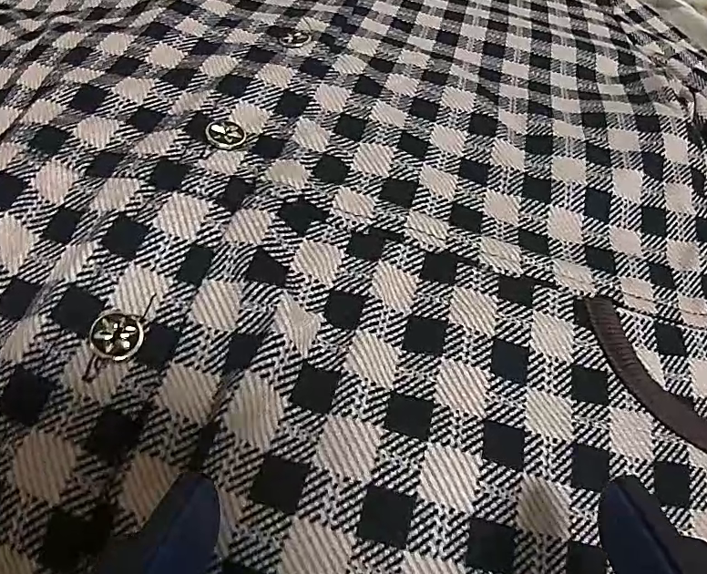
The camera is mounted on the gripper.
Estimate the extra distance from the camera to the spot at (87, 274) compared with the spot at (194, 464). -> 0.8 inches
The black-and-beige checked jacket at (328, 210) to the spot at (41, 355), how far? -> 4.0 inches
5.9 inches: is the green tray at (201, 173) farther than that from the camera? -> I can't spot any green tray.
What's the distance between the spot at (491, 435) and the spot at (133, 13)? -> 9.9 inches
